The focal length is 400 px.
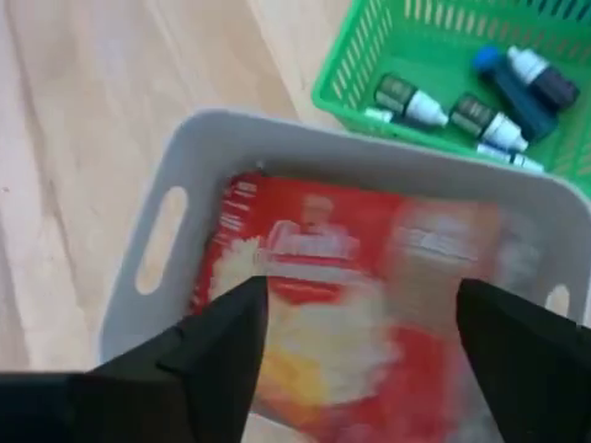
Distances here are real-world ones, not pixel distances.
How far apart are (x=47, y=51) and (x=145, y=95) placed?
0.352 feet

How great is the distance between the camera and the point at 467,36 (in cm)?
25.0

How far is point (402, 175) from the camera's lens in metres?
0.193

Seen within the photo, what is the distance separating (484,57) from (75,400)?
0.266 meters

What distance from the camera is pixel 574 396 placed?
5.9cm

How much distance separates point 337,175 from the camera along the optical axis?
0.215m

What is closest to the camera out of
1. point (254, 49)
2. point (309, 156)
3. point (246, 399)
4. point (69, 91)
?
point (246, 399)

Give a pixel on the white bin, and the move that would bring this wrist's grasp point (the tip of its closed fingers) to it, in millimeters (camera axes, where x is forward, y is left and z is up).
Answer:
[356,139], offset (73, -10, 57)

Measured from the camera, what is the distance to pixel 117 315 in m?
0.184

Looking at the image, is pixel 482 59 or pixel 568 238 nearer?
pixel 568 238

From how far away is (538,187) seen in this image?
15.9cm

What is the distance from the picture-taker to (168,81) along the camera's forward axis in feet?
1.011

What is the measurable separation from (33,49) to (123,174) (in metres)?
0.150

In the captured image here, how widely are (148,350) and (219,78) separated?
0.266 metres

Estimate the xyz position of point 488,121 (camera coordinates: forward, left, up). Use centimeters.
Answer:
(22.6, -11.4, 5.9)

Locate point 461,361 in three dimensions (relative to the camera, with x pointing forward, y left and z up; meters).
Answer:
(0.174, -0.075, -0.064)

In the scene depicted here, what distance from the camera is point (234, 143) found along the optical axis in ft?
0.688

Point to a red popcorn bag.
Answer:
(333, 295)

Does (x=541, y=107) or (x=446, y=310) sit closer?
(x=446, y=310)
